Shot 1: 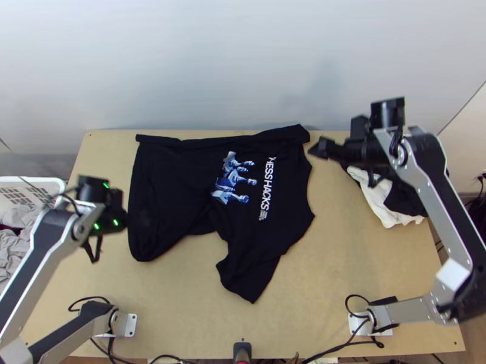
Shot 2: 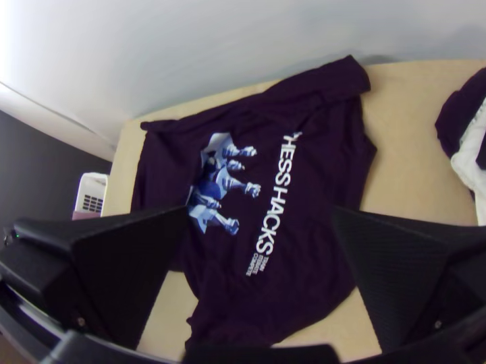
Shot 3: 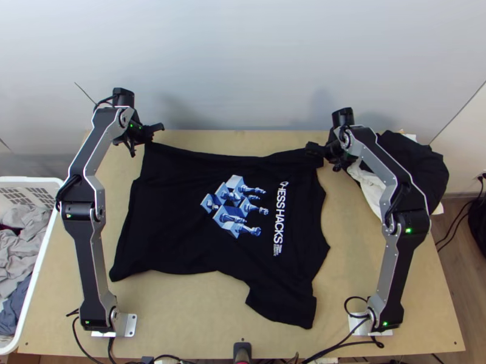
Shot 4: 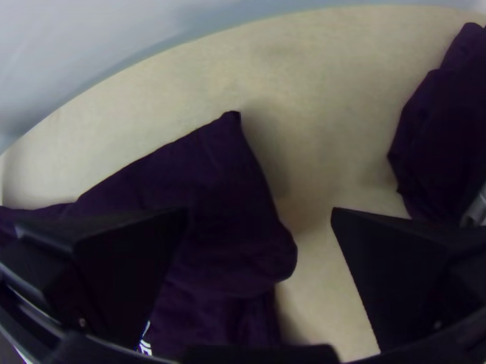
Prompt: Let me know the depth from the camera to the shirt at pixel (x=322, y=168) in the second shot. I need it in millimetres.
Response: 346 mm

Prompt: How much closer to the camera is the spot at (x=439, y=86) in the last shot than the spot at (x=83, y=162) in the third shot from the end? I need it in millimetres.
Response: 1359 mm

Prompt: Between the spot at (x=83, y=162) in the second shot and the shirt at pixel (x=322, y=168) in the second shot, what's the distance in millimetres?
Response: 1733 mm

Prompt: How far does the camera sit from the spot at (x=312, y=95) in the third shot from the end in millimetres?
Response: 368 mm

